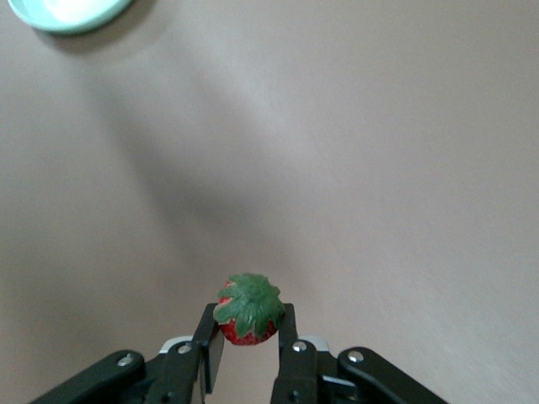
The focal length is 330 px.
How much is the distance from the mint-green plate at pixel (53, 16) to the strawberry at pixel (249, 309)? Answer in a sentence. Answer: I'd say 453 mm.
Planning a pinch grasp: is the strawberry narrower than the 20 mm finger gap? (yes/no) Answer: No
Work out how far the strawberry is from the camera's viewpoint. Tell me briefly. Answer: About 138 mm from the camera.
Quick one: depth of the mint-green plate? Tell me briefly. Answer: 393 mm.
